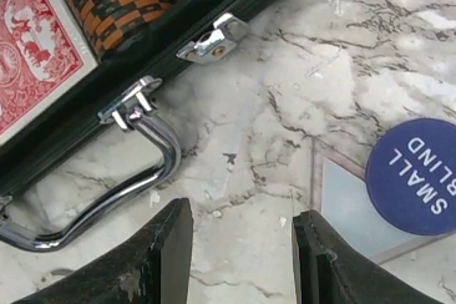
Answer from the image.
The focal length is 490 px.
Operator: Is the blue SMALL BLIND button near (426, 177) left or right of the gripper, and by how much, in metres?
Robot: From here, 0.072 m right.
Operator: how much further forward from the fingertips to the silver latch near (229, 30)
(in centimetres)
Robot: 8.9 cm in the pointing direction.
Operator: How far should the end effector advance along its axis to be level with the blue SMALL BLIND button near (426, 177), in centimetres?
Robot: Something like 3.9 cm.
